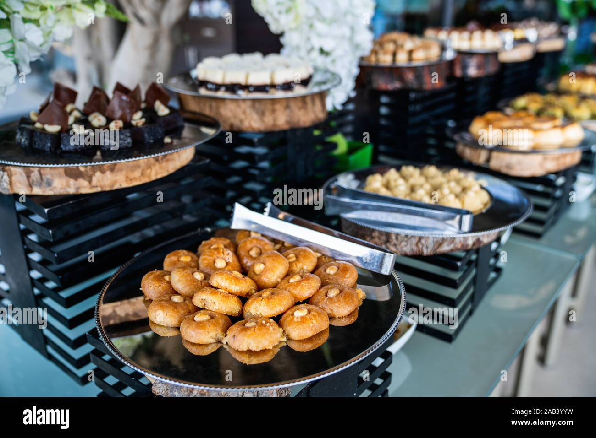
To grasp the metal serving tongs at (314, 237), what opening width is needed, in millimetres?
31
how big is the white frosted dessert lengthwise
Answer in millimetres.
195
The glazed pastry at (254, 334): how long, in millimetres?
62
What's the as-the-crow-flies distance from the round silver platter at (222, 362) to the white frosted dessert at (252, 73), in millimetres?
592
What's the overall length of the metal serving tongs at (314, 237), in millimetres?
221
